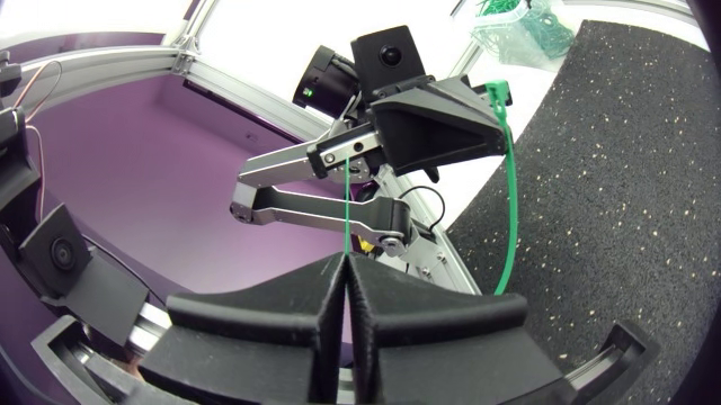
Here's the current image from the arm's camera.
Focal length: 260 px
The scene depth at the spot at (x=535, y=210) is 31.4 cm.
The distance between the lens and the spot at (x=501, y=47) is 44.4 cm.
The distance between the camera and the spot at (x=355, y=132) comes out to 16.7 cm.
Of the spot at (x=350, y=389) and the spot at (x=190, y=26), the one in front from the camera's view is the spot at (x=350, y=389).
